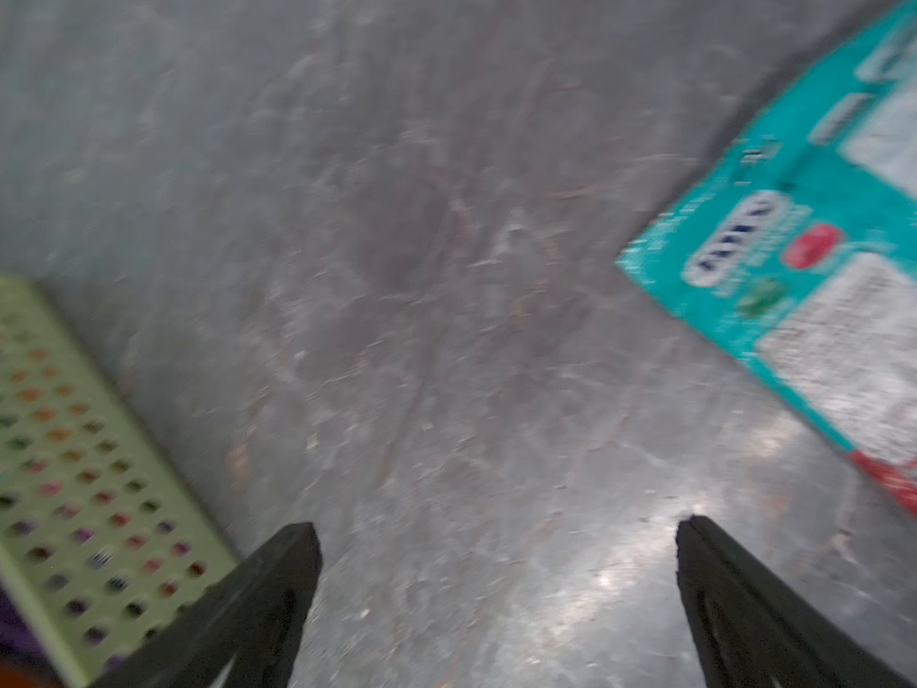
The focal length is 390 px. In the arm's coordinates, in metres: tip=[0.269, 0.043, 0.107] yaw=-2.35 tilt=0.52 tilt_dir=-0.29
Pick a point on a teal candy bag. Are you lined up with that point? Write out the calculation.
Teal candy bag: pixel (853, 254)
Where the gripper would land: (549, 442)
Offset right in the image ≈ 0.110 m
Offset up in the image ≈ 0.078 m
Image right, in the arm's axes = (cos(yaw), sin(yaw)) = (cos(-2.35), sin(-2.35)) = (-0.703, -0.711)
Image up, in the arm's axes = (-sin(yaw), cos(yaw)) = (0.711, -0.703)
Move = offset right * image right + offset up * image up = 0.110 * (-0.703, -0.711) + 0.078 * (0.711, -0.703) = (-0.022, -0.133) m
Target = tip + move = (0.269, 0.043) + (-0.022, -0.133) = (0.247, -0.090) m
Distance to move = sqrt((-0.022)^2 + (-0.133)^2) = 0.135 m
Lined up (within 0.02 m)? 0.135 >= 0.02, so no
